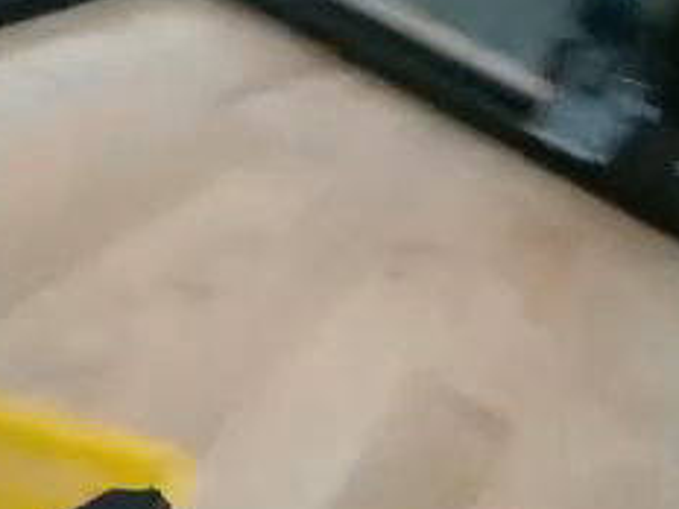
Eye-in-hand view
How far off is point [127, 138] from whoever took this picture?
492 millimeters
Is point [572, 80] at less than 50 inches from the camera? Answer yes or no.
yes
